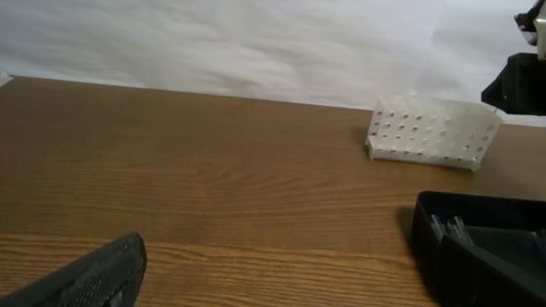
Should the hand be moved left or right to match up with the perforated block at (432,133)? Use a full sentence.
In this image, the perforated block at (432,133) sits on the gripper's right.

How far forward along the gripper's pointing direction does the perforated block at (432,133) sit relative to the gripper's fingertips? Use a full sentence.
The approach-axis offset between the TCP and the perforated block at (432,133) is 35.5 cm.

